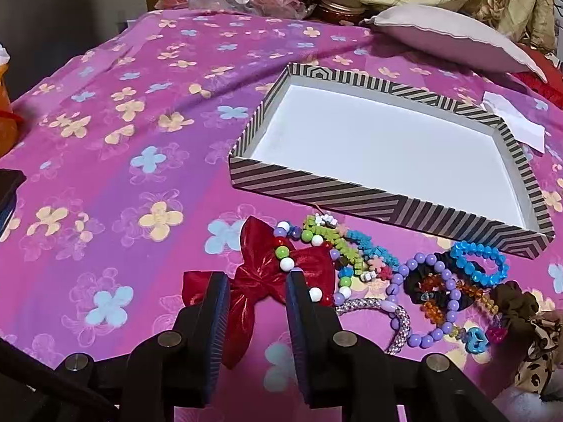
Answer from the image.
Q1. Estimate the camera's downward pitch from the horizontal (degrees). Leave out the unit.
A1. 50

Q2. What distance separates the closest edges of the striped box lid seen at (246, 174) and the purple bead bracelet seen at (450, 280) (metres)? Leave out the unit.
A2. 0.03

